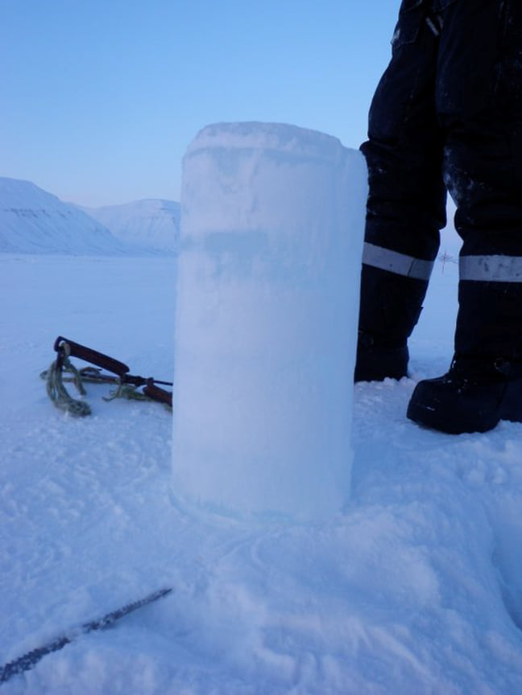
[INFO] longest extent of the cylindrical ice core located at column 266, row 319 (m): 0.510
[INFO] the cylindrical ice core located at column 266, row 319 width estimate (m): 0.238
